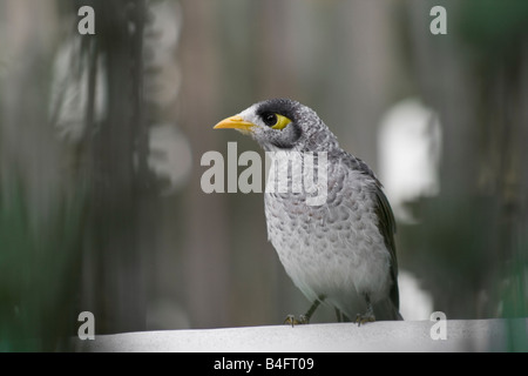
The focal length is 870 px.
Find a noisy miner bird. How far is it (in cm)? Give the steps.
Position in the image: (330, 228)
Edge pixels: (271, 99), (374, 320)
Apparent size = sqrt((374 - 271)**2 + (320 - 99)**2) = 244 px
Physical size ~ 17.5 cm
Depth = focal length * physical size / apparent size = 870 * 17.5 / 244 = 62.4 cm
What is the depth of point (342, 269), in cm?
62.7
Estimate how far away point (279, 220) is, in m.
0.623
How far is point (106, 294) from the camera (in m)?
0.514
